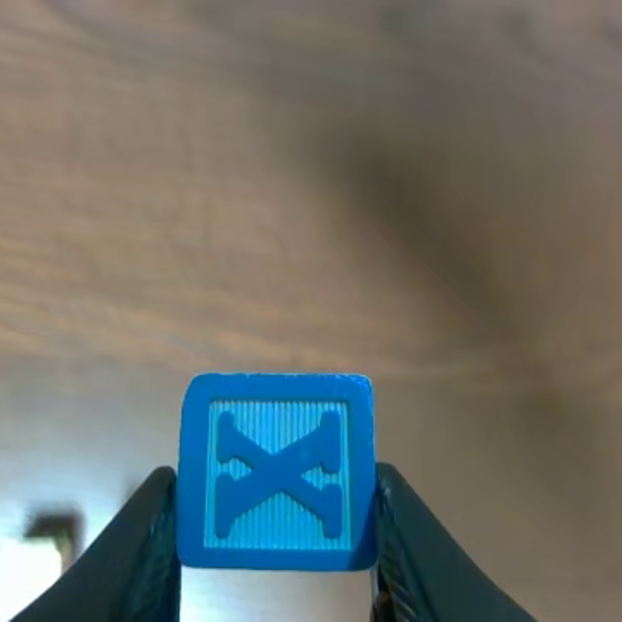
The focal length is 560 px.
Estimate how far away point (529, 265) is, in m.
0.390
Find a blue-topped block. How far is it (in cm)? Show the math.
Location: (277, 437)
Endpoints: (178, 471), (374, 471)
Size in the image = 374 - 178 = 196 px
Real size ≈ 3.0 cm
Distance from the camera = focal length · real size / size in the image = 560 · 3.0 / 196 = 8.6 cm
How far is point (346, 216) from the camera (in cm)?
38.2
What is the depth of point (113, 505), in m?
0.342
